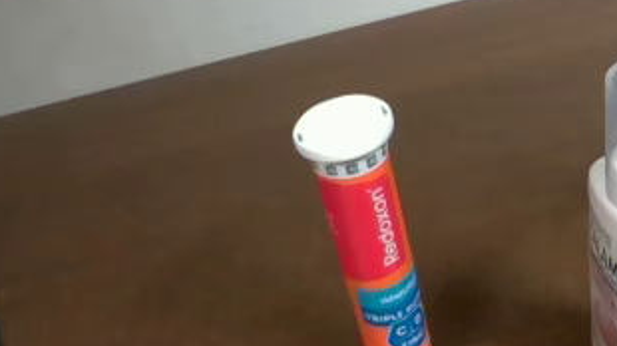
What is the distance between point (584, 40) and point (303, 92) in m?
0.226

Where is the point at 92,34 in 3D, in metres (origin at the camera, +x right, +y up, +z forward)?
(-0.210, 0.135, 0.623)

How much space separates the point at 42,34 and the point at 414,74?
14.34 inches

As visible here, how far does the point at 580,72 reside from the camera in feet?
1.485

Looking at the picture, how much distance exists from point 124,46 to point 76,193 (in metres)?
0.193

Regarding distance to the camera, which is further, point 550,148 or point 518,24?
point 518,24

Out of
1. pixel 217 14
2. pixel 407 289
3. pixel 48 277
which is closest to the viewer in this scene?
pixel 407 289

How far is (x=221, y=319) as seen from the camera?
0.353m

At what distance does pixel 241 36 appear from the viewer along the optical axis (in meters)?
0.630

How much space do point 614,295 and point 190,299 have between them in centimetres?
22.8

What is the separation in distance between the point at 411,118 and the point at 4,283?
11.53 inches

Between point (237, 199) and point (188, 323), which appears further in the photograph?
point (237, 199)

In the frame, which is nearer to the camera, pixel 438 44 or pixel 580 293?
pixel 580 293

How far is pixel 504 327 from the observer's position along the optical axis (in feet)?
0.990

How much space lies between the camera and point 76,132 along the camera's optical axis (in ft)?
1.926

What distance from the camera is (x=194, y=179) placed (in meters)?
0.471

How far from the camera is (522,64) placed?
48.4cm

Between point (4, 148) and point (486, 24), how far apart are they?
17.70 inches

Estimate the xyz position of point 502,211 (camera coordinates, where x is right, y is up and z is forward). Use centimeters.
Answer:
(10.8, -2.1, 36.2)

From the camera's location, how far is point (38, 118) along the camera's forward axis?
0.636 metres

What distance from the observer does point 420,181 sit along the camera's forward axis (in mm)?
402

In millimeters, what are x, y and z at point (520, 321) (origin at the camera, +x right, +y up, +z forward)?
(97, -67, 301)

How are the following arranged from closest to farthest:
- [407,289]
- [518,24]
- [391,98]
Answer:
[407,289], [391,98], [518,24]
